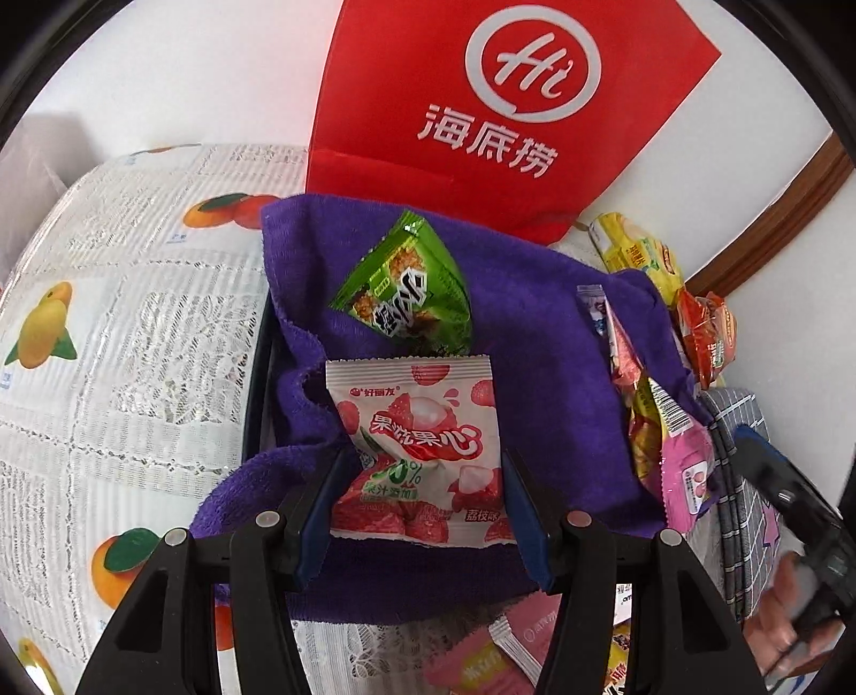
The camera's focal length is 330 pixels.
Q: Moving the purple towel located at (560,411) which way, left or right, would make it more off-centre in the picture?
A: right
Q: If the purple towel located at (560,411) were slid sideways to the farther side edge of the photo, which edge would it reach, right or left?
A: left
